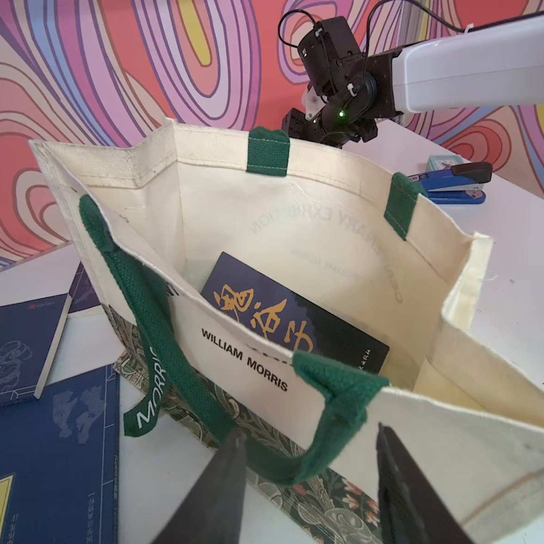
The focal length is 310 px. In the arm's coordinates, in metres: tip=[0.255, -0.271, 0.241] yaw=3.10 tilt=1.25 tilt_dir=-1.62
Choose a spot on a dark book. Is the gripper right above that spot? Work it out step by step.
Dark book: at (277, 314)
Where the gripper would land: (304, 541)
Gap right in the picture ≈ -0.030 m
Gap up in the picture ≈ 0.164 m
Picture right, in the arm's axes = (cos(yaw), sin(yaw)) = (cos(3.10), sin(3.10)) = (-0.999, 0.042)
Picture up, in the arm's axes = (-sin(yaw), cos(yaw)) = (-0.042, -0.999)
Move = gap right × picture right + gap up × picture up = -0.030 × (-0.999, 0.042) + 0.164 × (-0.042, -0.999) = (0.023, -0.165) m
Goal = tip + move = (0.255, -0.271) + (0.023, -0.165) = (0.278, -0.436) m
Length of the move = √(0.023² + (-0.165)²) = 0.167 m
Lined up (within 0.02 m)? 0.167 ≥ 0.02, so no
